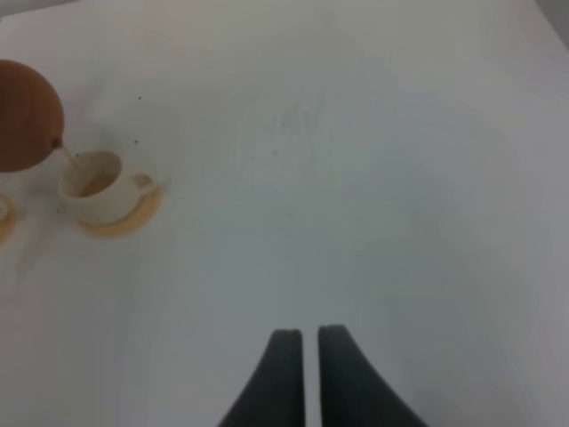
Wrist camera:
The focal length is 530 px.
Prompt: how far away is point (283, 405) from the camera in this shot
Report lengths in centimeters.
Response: 8.3 centimeters

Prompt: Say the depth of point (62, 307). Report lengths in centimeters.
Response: 42.8 centimeters

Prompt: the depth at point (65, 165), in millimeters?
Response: 477 millimeters

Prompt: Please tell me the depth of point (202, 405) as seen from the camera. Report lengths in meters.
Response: 0.361 meters

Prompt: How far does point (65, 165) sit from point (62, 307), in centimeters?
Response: 12.8 centimeters

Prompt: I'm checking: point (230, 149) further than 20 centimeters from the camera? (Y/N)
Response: Y

